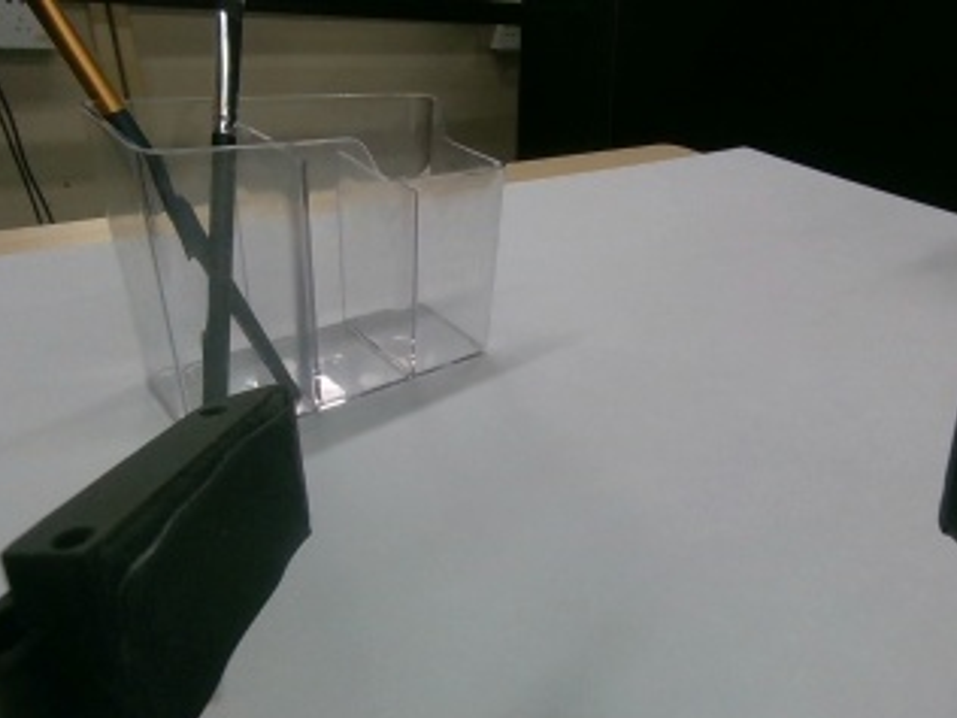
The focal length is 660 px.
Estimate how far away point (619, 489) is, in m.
0.238
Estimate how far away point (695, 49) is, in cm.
144.3
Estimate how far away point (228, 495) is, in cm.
7.0
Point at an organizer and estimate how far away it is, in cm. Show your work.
Location: (367, 198)
Edge pixels: (120, 260), (496, 249)
Apparent span = sqrt((496 - 120)**2 + (260 - 249)**2) = 376 px
Real span ~ 13.1 cm
Distance from the camera = focal length * real span / apparent span = 660 * 13.1 / 376 = 23.0 cm
